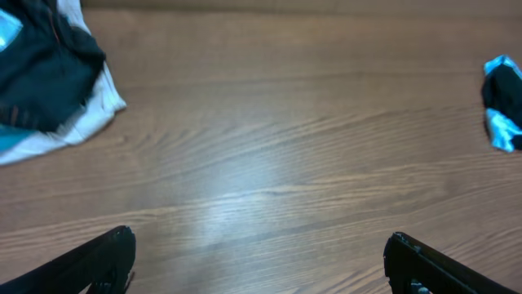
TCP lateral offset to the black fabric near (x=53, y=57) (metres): left 0.267
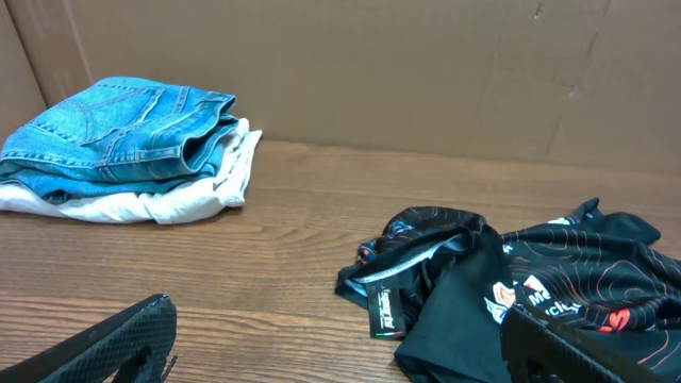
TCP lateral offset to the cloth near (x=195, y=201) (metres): left 0.160
